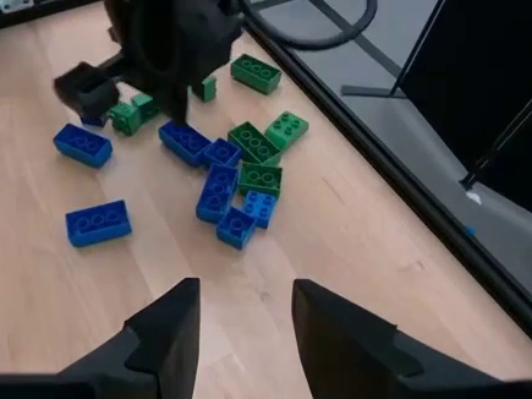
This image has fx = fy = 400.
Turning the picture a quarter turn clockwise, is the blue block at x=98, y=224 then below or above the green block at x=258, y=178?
above

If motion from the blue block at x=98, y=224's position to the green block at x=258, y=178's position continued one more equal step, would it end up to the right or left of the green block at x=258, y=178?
right

